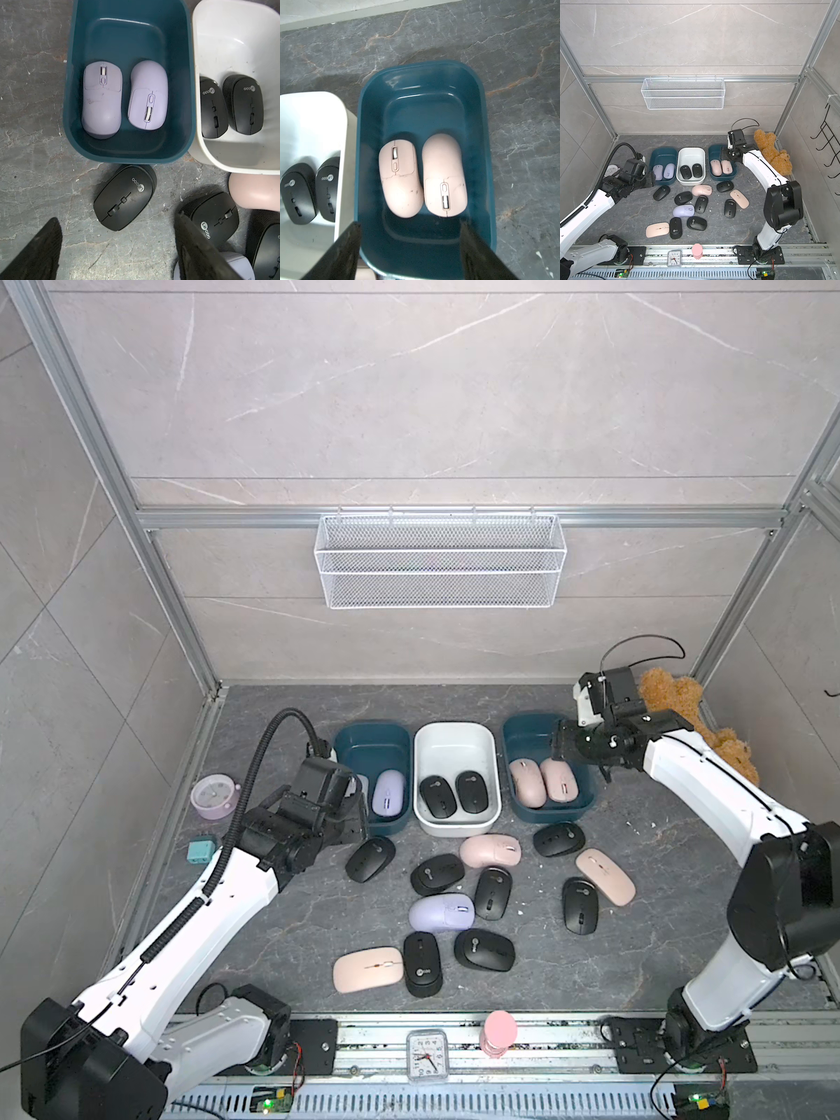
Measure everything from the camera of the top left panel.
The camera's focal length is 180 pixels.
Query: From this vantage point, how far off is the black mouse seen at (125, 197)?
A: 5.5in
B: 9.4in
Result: B
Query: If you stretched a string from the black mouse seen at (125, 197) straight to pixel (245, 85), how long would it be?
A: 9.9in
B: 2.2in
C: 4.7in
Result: A
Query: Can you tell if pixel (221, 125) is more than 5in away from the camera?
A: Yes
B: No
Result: A
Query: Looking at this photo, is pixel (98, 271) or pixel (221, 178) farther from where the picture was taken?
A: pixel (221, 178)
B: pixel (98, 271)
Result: A
